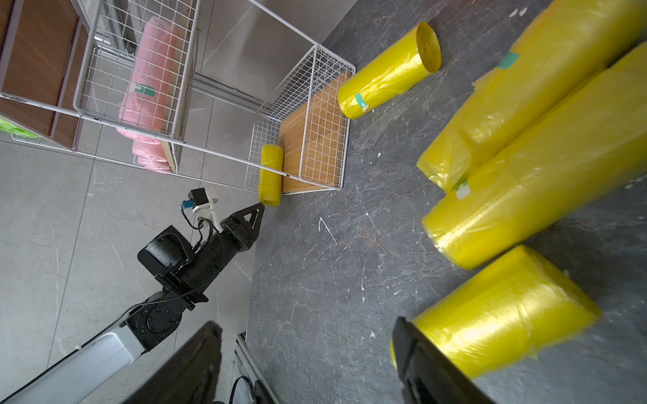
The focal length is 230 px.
From the wrist cam's point of view, where is the stray pink roll at (158, 42) relative to the gripper's aim, horizontally and vertically? Answer: left 18.6 centimetres, up 12.7 centimetres
Check whether the yellow roll at (409, 61) sits less than 35 centimetres away from the jaw tips. Yes or no? Answer: yes
How far forward along the gripper's pointing direction does the stray pink roll at (158, 42) sit relative to the gripper's fingertips? Answer: approx. 25.8 centimetres
